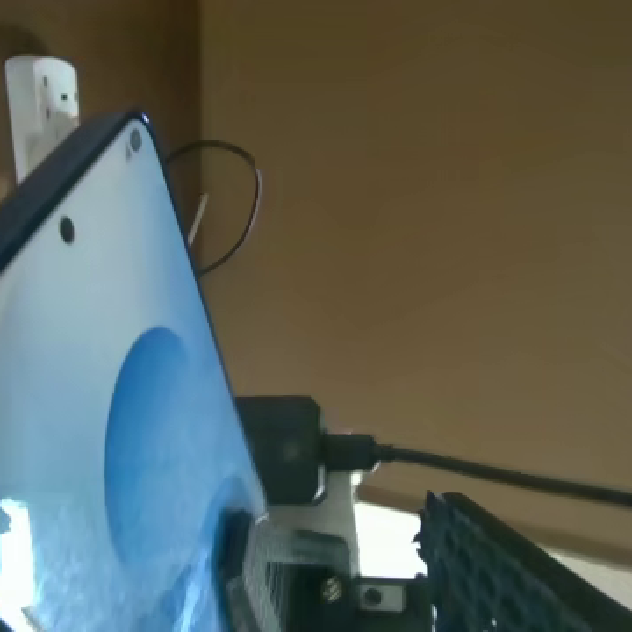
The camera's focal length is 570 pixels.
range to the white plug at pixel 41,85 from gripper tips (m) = 0.406
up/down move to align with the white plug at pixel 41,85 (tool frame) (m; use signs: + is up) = 0.043
